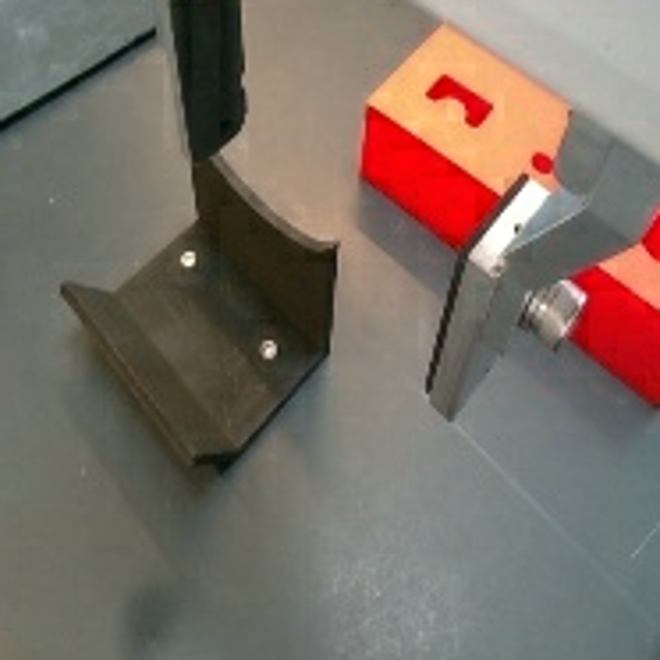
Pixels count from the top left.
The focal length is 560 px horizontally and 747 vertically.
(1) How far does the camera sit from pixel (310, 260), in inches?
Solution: 11.9 inches.
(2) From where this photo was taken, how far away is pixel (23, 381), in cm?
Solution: 32.2 centimetres.
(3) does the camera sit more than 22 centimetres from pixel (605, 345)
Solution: Yes.
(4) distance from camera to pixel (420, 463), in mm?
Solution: 317 millimetres.
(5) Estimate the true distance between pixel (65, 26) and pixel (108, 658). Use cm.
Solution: 37.5 centimetres.
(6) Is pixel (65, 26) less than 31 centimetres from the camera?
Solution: No.
